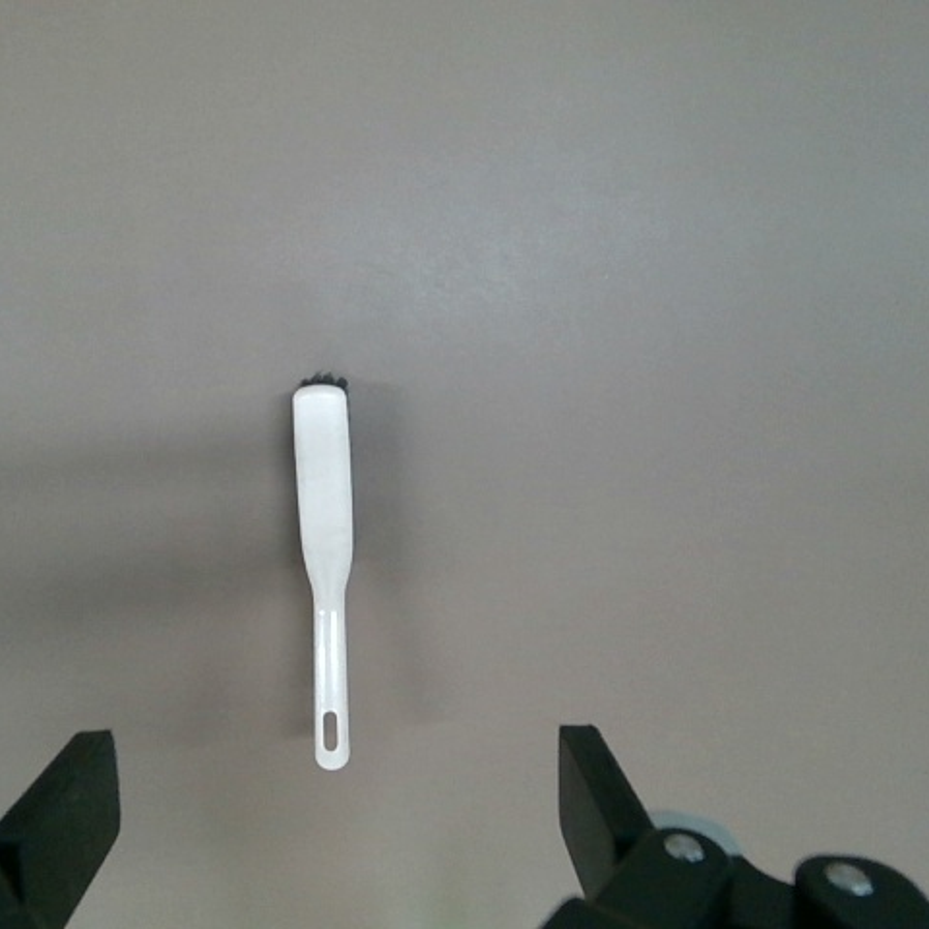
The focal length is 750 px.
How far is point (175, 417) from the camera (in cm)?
58.9
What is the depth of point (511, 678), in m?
0.636
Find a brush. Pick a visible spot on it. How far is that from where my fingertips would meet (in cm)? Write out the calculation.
Where the fingertips would meet: pixel (338, 740), depth: about 16.4 cm
Brush: pixel (324, 523), depth: about 55.9 cm
Ahead = object depth - fingertip depth = 55.9 - 16.4 = 39.5 cm
Right of the fingertips: about -3.7 cm
Down from the fingertips: about -1.8 cm
Distance = sqrt(ahead^2 + right^2 + down^2) = sqrt(39.5^2 + (-3.7)^2 + (-1.8)^2) = 39.7 cm
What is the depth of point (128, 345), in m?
0.575
